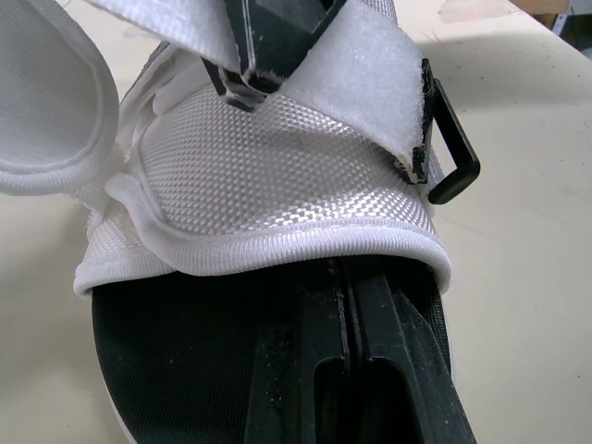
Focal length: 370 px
<question>Check if the surface at (360,202) is closer to camera than the surface at (140,135). (Y/N)</question>
<answer>Y</answer>
<question>quick q: the sandal near (277,177) under 55 millimetres from the cam? (Y/N)</question>
<answer>N</answer>
<question>What depth would a depth sensor at the camera report for the surface at (167,215)? In millimetres, please.</question>
<answer>Its depth is about 78 millimetres.</answer>
